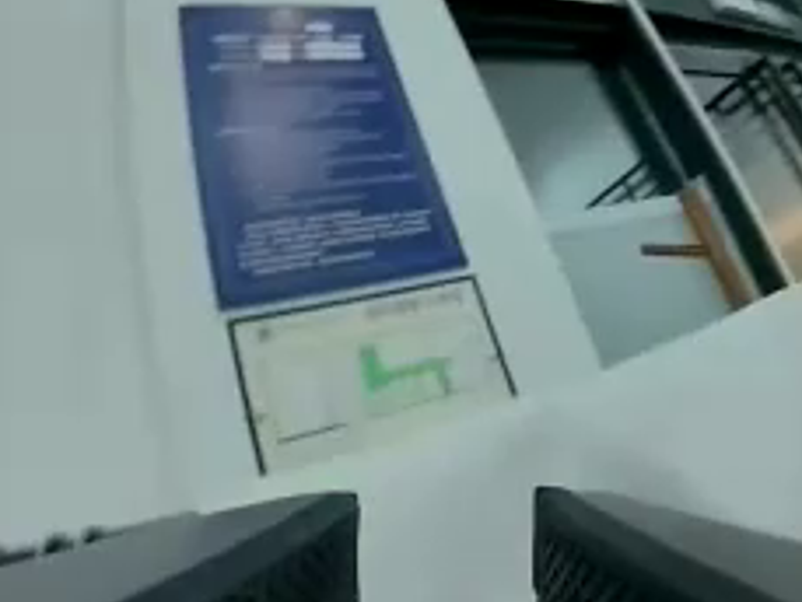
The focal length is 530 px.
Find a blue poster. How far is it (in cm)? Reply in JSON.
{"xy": [313, 173], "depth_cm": 62.9}
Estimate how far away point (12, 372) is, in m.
0.420
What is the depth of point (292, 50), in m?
0.700
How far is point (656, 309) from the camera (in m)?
1.254
